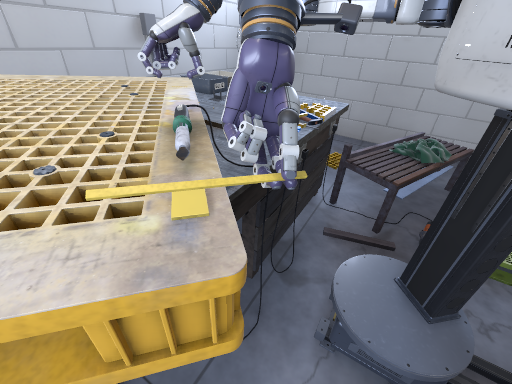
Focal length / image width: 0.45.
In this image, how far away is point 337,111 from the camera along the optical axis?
4.536 ft

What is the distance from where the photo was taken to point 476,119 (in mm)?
2404

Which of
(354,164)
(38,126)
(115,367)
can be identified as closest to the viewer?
(115,367)

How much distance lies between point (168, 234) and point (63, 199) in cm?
15.9

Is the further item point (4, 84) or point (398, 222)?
point (398, 222)

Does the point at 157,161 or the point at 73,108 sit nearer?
the point at 157,161

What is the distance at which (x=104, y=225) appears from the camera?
0.882 ft

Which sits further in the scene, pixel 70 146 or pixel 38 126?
pixel 38 126

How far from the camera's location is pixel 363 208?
179.8 centimetres

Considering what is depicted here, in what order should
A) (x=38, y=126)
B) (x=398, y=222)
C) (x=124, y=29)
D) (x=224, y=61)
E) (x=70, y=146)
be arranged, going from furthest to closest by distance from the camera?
(x=224, y=61) → (x=124, y=29) → (x=398, y=222) → (x=38, y=126) → (x=70, y=146)

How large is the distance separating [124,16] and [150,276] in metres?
2.361

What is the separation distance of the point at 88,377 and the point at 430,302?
95.4 cm

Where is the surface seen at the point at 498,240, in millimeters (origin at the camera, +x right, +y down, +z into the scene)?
(623, 125, 617)

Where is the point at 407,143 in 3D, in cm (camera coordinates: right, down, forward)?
(110.8, -35.5, 175.6)

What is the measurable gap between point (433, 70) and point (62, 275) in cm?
321.1

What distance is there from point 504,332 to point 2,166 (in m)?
1.773

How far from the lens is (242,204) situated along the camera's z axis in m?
0.789

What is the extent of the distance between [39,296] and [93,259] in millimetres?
45

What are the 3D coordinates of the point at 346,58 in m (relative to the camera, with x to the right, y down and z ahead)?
(1.038, -1.531, 2.754)

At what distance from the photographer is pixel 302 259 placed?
135.0cm

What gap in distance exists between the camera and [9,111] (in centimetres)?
59.2

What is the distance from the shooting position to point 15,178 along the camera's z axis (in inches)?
13.92

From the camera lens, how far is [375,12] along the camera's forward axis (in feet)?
1.978
